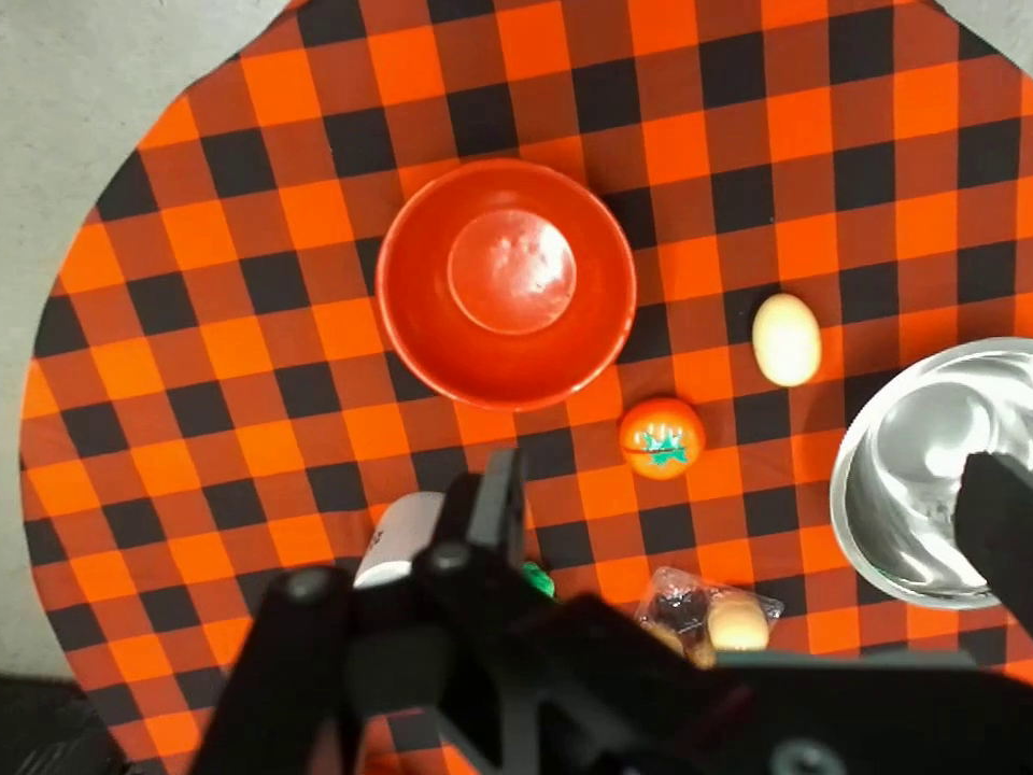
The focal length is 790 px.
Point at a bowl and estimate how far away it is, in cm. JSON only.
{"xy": [508, 284], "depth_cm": 54.7}
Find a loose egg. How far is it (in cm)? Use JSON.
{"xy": [786, 339], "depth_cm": 51.9}
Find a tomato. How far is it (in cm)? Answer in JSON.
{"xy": [661, 438], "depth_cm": 54.8}
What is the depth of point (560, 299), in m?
0.551
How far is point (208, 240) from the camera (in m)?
0.540
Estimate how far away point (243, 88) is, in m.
0.506
